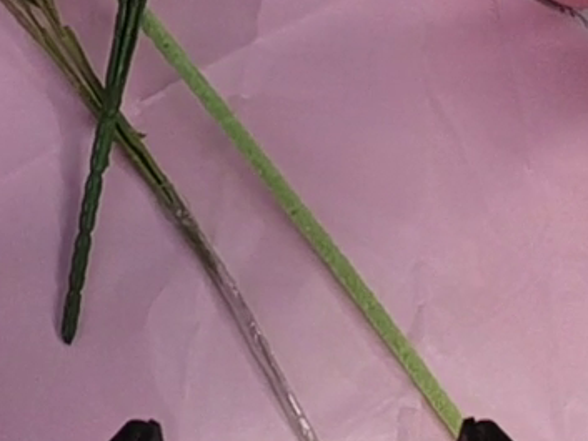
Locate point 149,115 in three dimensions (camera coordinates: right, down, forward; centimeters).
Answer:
(-5.2, -3.7, 19.7)

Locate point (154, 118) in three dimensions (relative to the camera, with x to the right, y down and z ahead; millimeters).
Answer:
(-51, -36, 198)

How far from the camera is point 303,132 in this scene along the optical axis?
0.718ft

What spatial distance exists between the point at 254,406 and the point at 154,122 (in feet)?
0.35

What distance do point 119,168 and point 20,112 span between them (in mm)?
41

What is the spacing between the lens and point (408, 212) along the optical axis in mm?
226

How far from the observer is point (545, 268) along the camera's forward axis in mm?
252

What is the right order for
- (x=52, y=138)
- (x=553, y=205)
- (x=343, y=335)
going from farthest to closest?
(x=553, y=205) → (x=343, y=335) → (x=52, y=138)

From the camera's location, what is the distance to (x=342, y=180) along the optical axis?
8.62 inches

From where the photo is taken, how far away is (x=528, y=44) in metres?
0.29

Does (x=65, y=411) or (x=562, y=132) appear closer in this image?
(x=65, y=411)

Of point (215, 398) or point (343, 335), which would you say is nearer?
point (215, 398)

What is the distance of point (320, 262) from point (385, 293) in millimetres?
29

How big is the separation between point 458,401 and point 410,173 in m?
0.10

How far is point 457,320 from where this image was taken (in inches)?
8.80

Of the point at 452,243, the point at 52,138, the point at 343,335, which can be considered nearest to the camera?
the point at 52,138

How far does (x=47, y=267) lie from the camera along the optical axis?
17.2 cm

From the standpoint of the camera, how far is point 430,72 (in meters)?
0.25

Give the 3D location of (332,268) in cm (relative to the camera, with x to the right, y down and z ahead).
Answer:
(1.4, 1.8, 20.6)

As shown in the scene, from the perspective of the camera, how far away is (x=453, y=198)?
238mm

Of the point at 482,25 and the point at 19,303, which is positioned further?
the point at 482,25

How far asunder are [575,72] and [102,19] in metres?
0.27

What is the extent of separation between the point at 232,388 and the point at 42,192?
3.57 inches
